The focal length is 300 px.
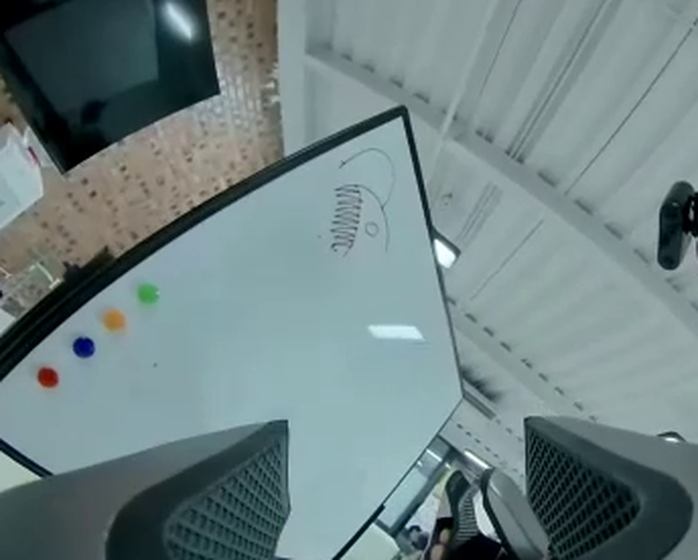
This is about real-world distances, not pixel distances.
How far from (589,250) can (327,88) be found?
7.559ft

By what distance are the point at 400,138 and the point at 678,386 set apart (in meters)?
2.728

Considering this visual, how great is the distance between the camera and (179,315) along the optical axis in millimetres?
431

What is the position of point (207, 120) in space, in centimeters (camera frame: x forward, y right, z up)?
(192.8, -99.6, 106.2)

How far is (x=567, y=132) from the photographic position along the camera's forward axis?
1232 millimetres

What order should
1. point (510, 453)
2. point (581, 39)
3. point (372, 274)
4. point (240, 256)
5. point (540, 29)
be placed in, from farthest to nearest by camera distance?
point (510, 453) > point (540, 29) > point (581, 39) > point (372, 274) > point (240, 256)

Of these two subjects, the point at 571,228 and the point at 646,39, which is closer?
the point at 646,39

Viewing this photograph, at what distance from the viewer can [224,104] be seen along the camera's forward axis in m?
1.924

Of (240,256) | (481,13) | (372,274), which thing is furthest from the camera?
(481,13)

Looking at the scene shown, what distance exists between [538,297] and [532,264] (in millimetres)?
325

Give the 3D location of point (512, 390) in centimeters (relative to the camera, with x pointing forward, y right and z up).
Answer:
(312.8, 185.4, -132.7)

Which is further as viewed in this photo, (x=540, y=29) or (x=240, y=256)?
(x=540, y=29)

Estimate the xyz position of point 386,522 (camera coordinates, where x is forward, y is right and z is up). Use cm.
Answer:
(451.0, 46.8, -418.8)

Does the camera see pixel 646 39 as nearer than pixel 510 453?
Yes

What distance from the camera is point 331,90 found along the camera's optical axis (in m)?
2.303

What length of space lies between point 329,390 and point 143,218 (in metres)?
2.125

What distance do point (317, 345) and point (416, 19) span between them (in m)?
1.913

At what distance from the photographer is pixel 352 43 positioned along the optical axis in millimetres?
1905

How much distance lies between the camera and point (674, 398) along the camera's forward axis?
1.503m

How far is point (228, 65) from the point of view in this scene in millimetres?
1722

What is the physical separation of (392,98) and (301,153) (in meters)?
1.680

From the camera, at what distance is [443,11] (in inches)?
51.01

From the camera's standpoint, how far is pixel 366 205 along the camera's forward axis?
594 millimetres
